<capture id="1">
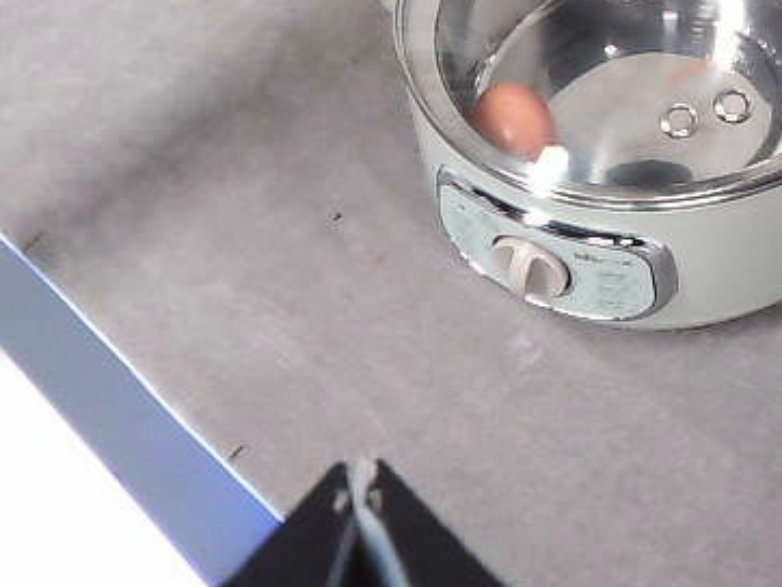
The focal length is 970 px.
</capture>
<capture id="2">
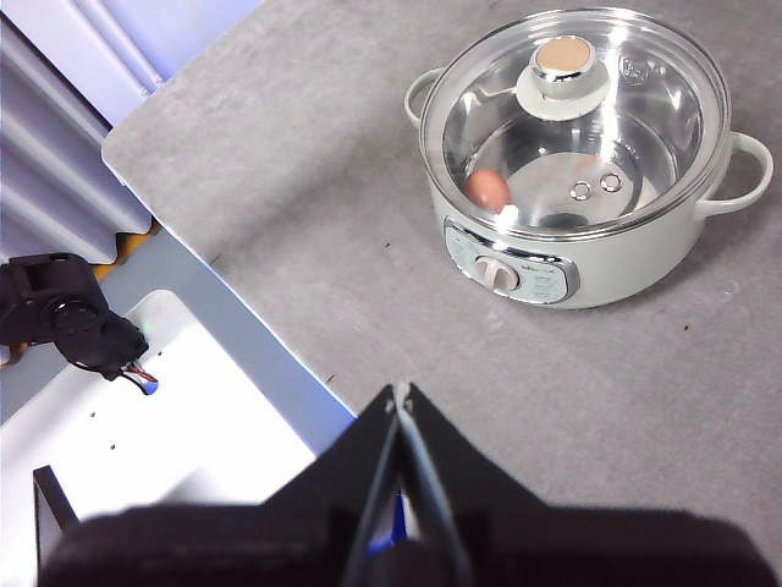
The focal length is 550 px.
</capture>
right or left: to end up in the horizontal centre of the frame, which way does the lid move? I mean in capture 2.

left

